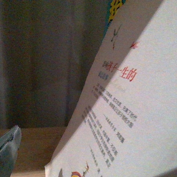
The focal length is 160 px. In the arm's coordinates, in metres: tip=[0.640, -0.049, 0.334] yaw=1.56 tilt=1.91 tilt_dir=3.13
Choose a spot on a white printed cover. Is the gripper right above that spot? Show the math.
White printed cover: at (135, 101)
Going straight down, the gripper lands at: (82, 175)
Error right in the image ≈ 0.023 m
Error up in the image ≈ -0.015 m (as if seen from straight overhead; perspective puts the point's pixel above the landing spot)
Image right, in the arm's axes = (cos(yaw), sin(yaw)) = (cos(1.56), sin(1.56)) = (0.011, 1.000)
Image up, in the arm's axes = (-sin(yaw), cos(yaw)) = (-1.000, 0.011)
Move = error right × image right + error up × image up = 0.023 × (0.011, 1.000) + (-0.015) × (-1.000, 0.011) = (0.015, 0.023) m
New position = tip + move = (0.640, -0.049) + (0.015, 0.023) = (0.655, -0.026) m
Length of the move = √(0.015² + 0.023²) = 0.027 m
Lined up (within 0.02 m)? 0.027 ≥ 0.02, so no
